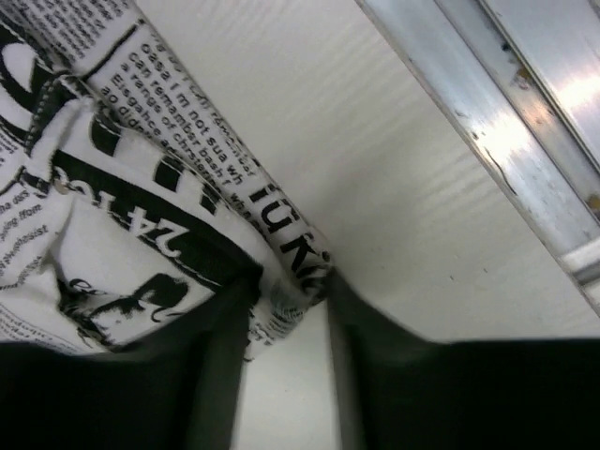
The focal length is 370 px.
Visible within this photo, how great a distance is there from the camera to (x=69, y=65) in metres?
0.126

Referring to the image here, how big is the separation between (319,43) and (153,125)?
0.065m

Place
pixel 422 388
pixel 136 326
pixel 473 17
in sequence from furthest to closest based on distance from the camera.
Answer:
pixel 136 326 → pixel 473 17 → pixel 422 388

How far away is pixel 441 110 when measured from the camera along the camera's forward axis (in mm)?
114

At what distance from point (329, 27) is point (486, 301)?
113 mm

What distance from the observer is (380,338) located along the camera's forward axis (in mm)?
77

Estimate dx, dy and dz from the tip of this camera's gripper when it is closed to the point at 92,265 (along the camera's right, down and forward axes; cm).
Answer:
(-8.1, -0.4, 0.2)

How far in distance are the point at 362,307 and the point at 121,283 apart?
10.5 cm

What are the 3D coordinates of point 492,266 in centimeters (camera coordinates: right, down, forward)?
(7.0, 1.4, 13.5)

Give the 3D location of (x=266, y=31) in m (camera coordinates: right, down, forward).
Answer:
(-0.011, -0.061, 0.114)

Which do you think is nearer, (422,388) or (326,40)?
(422,388)

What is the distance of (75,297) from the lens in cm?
15.9

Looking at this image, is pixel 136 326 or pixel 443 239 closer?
pixel 443 239

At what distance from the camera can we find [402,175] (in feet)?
0.414

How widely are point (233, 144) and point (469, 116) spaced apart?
0.079 m

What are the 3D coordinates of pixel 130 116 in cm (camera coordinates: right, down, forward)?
(-6.1, -4.0, 13.2)

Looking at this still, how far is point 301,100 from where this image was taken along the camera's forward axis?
12.2 cm

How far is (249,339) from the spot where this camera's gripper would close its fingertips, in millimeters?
41

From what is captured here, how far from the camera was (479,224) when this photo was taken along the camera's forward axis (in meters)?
0.129

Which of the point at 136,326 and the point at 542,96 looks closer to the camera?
the point at 542,96

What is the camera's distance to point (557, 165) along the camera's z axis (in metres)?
0.120

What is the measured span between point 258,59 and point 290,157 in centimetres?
3.4

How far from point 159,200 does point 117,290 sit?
0.162 ft

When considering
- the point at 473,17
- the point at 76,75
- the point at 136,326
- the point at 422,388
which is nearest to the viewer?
the point at 422,388

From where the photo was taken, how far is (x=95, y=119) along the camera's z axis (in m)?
0.125

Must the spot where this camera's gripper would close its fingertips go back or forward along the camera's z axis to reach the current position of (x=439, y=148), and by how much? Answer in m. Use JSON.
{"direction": "back", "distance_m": 0.030}

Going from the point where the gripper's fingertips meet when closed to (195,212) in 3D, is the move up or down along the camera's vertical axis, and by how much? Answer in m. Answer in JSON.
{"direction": "up", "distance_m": 0.025}
